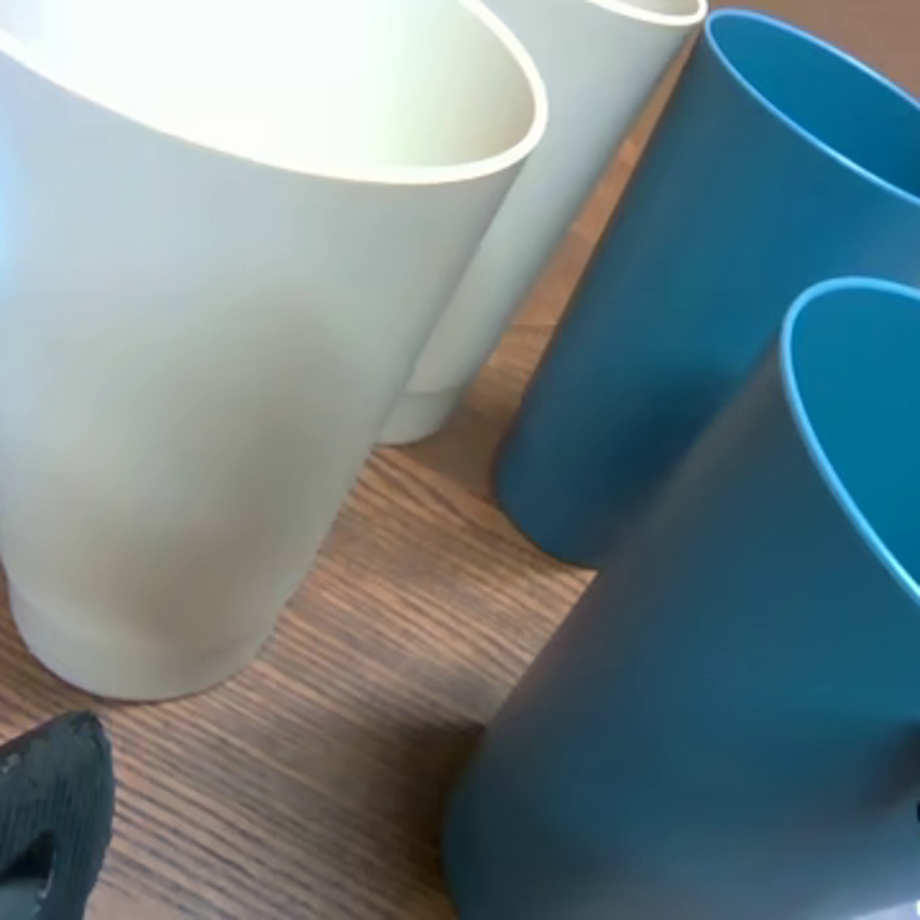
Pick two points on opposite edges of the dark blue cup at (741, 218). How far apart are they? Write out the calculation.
True size ≈ 15.7 cm
Edges: (511, 428), (890, 84)
Apparent size = √((890 - 511)² + (428 - 84)²) = 512 px
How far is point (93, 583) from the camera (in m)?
0.165
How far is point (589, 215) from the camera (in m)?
0.478
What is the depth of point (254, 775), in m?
0.211
